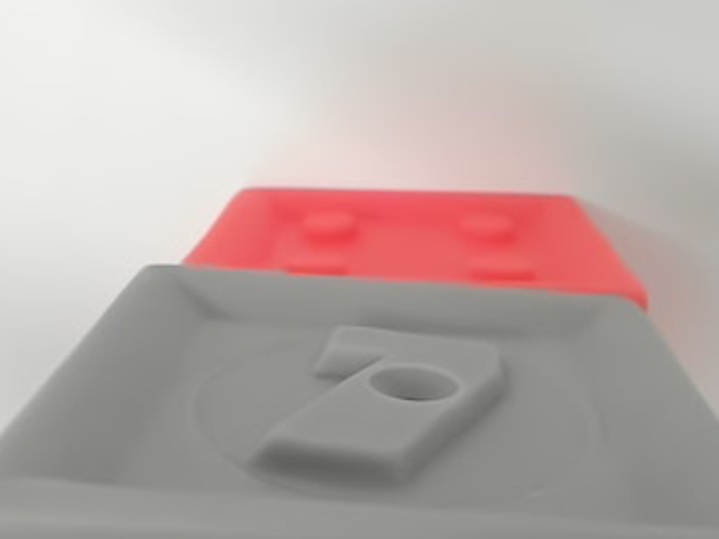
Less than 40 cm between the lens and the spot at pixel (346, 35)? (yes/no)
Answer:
Yes
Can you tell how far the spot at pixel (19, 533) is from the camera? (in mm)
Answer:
66 mm
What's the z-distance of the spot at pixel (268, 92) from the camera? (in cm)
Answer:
16.0 cm
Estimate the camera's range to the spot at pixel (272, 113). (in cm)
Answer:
16.1 cm
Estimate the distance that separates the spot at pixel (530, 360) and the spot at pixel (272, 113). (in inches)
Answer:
3.1 in
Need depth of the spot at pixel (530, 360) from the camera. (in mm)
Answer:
97 mm
